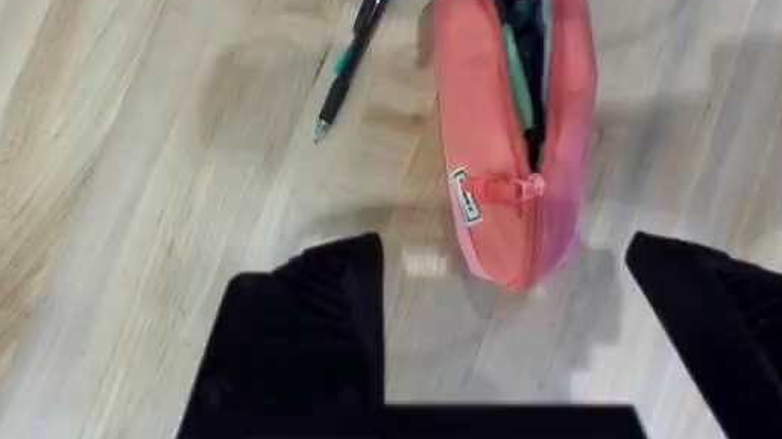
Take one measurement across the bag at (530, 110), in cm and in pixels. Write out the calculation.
Actual size ~ 9.1 cm
Opposite edges: (439, 110), (591, 110)
Size in pixels = 591 - 439 = 152 px
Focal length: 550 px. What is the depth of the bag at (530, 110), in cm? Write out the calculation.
Distance from the camera = focal length * actual size / size in pixels = 550 * 9.1 / 152 = 32.9 cm
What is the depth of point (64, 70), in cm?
43.8
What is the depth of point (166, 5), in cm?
43.7
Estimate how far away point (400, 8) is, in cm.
41.9
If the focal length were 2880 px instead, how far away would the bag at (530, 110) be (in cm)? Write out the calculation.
Distance from the camera = focal length * actual size / size in pixels = 2880 * 9.1 / 152 = 172.4 cm
